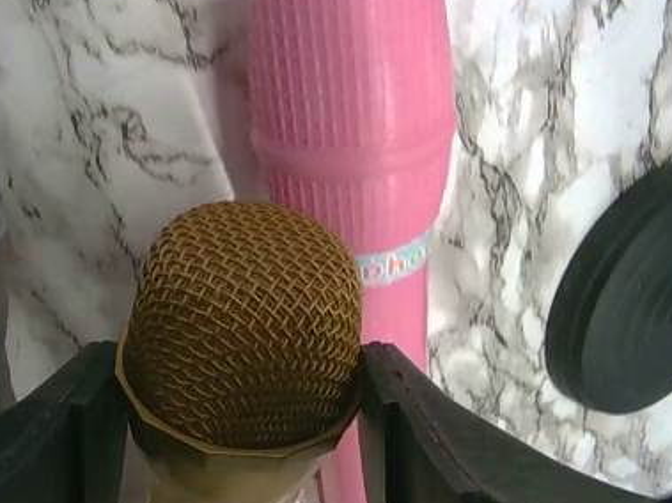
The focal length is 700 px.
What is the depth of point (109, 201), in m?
0.162
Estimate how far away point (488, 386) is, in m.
0.263
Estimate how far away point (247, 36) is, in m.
0.161
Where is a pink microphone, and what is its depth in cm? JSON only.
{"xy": [350, 43], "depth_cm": 12.9}
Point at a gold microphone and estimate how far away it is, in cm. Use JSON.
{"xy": [240, 344], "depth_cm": 11.8}
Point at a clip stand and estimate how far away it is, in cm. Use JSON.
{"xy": [653, 291], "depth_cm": 25.6}
